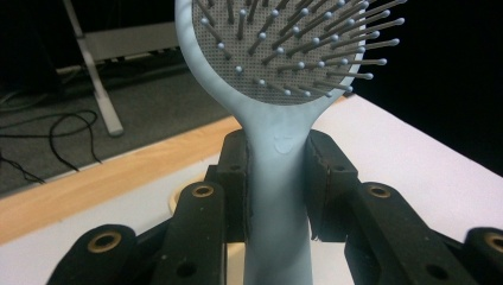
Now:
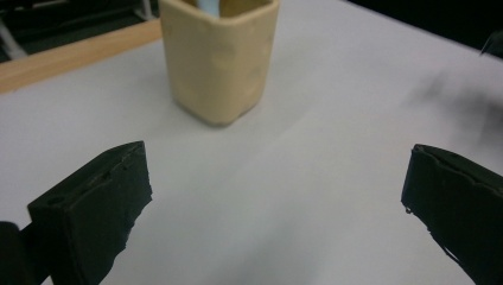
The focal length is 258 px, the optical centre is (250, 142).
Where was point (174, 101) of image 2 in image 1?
hidden
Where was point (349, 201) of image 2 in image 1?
out of view
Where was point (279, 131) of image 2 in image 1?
out of view
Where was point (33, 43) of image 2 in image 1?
[118, 91]
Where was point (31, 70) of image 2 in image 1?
[84, 186]
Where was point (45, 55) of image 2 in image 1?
[99, 168]
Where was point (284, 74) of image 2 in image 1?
hidden
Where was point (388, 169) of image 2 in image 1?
out of view
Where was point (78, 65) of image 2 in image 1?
[121, 183]
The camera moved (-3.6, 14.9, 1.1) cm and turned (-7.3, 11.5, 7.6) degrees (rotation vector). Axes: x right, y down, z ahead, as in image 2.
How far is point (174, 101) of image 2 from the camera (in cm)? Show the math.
Match in image 1: hidden, so can't triangulate
Estimated depth ≈ 28.4 cm
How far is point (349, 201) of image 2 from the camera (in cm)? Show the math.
Match in image 1: out of view, so can't triangulate
Estimated depth ≈ 22.6 cm
